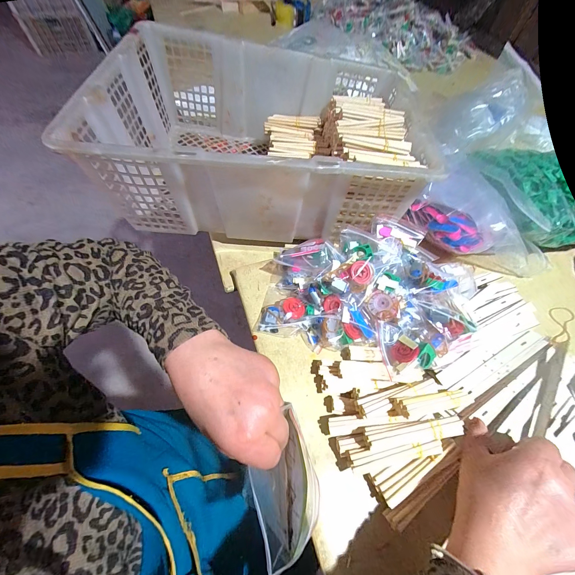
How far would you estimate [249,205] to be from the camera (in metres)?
0.38

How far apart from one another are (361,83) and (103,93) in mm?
464

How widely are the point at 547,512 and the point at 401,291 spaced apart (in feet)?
0.82

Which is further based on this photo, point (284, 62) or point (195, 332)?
point (284, 62)

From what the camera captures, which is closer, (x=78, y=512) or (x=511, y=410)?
(x=78, y=512)

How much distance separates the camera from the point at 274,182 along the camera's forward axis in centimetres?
33.1

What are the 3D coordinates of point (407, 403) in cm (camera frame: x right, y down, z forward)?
(13.9, 13.4, 30.2)

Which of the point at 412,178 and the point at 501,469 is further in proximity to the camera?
the point at 412,178

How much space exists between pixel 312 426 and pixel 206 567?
9.24 inches

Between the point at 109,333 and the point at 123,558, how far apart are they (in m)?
0.98

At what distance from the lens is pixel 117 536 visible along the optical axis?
22.8cm

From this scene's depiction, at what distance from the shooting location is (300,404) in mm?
337

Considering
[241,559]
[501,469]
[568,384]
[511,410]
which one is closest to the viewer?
[501,469]

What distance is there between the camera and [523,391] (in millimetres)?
341

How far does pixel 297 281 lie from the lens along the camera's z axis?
407mm

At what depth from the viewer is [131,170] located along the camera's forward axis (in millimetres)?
322

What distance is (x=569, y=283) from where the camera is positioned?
465 mm

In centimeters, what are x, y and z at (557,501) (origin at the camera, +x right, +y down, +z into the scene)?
(22.8, 18.1, 22.2)

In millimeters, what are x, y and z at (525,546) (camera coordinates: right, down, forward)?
(191, 208, 210)

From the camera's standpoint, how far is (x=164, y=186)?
13.70 inches

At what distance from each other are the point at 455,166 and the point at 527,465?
1.470ft

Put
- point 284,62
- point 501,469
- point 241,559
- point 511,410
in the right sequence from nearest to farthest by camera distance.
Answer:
point 501,469, point 511,410, point 241,559, point 284,62
